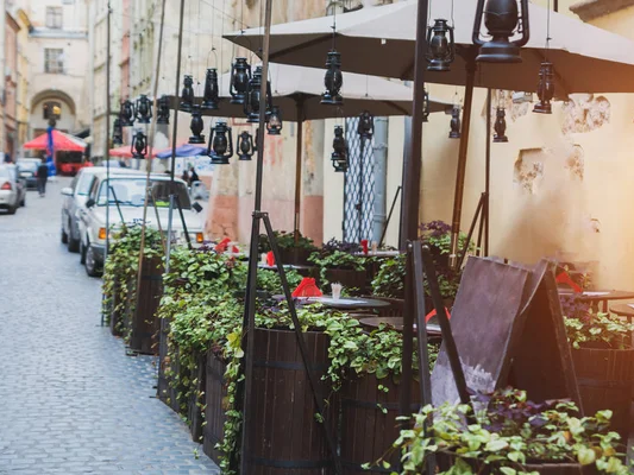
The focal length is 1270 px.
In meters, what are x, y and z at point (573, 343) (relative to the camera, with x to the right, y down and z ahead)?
(1.21, 0.50, 5.99)

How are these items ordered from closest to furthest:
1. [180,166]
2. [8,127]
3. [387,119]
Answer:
[387,119] < [180,166] < [8,127]

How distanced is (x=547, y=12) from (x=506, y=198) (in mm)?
5957

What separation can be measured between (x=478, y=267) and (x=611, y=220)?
6.71 m

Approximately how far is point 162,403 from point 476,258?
491 cm

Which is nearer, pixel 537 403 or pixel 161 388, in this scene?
pixel 537 403

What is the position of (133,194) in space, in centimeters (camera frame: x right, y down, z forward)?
(-284, -67, 1979)

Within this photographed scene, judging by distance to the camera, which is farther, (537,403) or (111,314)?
(111,314)

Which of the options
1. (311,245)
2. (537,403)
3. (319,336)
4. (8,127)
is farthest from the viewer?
(8,127)

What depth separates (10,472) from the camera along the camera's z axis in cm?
689

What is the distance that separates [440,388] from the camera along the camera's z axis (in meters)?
4.61

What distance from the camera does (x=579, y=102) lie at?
11638mm

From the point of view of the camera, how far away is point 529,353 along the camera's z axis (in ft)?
13.7

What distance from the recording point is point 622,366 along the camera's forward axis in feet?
19.7

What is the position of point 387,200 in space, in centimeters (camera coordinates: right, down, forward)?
(101, -54, 1843)

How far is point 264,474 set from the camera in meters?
6.28

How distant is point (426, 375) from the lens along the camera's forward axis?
4173 mm

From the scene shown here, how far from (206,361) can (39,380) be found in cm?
281

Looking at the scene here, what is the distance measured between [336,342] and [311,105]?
8174 mm

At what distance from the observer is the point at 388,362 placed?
5.84 meters

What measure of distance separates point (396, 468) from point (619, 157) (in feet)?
19.1

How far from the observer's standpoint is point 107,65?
14.3 m

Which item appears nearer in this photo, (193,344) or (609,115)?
(193,344)
